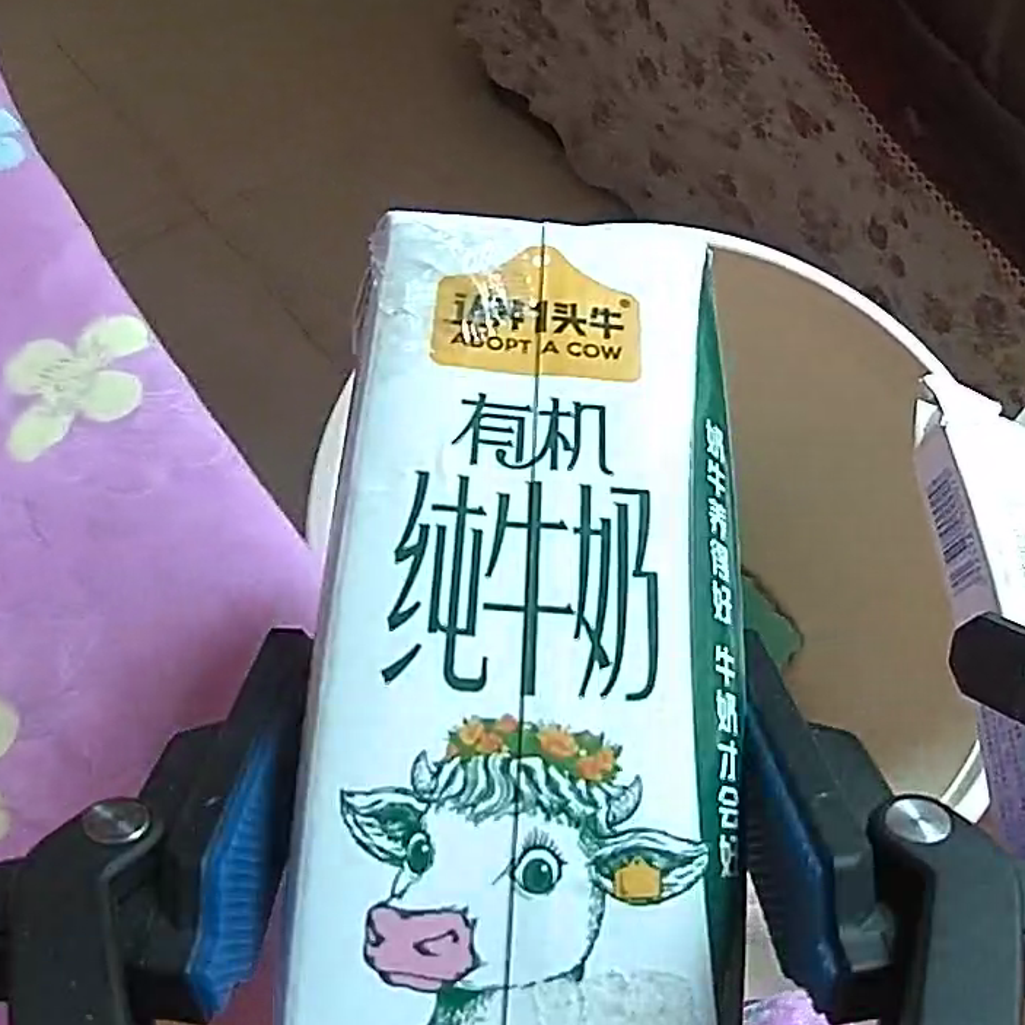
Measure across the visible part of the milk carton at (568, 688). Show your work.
True size ≈ 4.5 cm
Edge pixels: (313, 672), (740, 699)
Apparent size = √((740 − 313)² + (699 − 672)²) = 428 px
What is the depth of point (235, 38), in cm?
98.3
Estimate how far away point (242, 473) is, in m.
0.184
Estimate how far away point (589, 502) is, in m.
0.098
